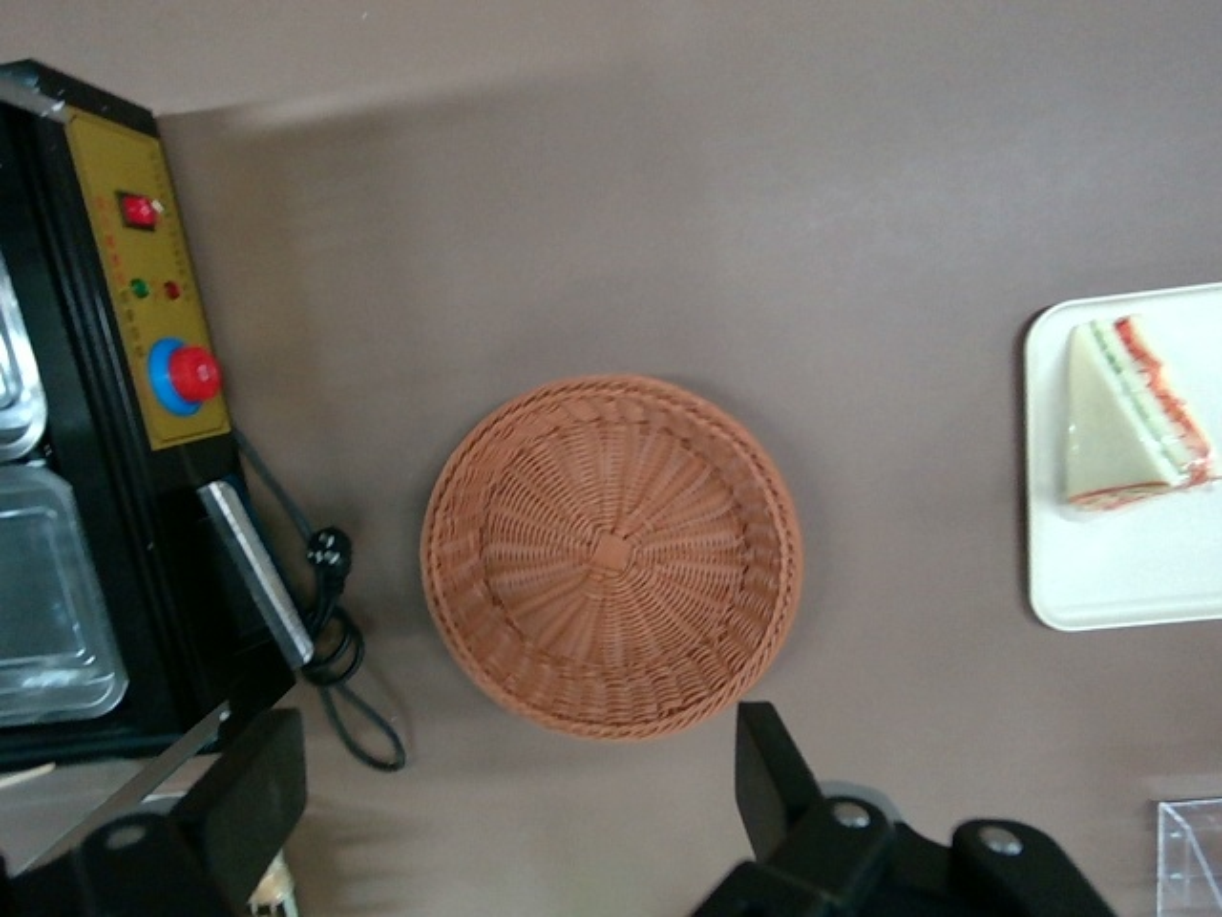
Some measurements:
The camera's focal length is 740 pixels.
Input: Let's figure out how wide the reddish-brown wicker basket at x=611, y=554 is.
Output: Roughly 29.1 cm
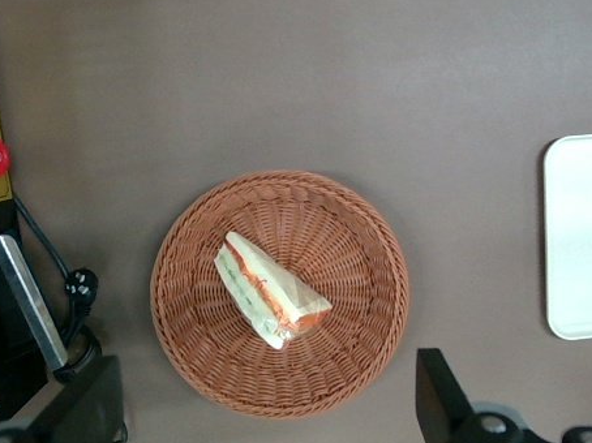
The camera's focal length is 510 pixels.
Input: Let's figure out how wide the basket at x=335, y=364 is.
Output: Roughly 29.3 cm
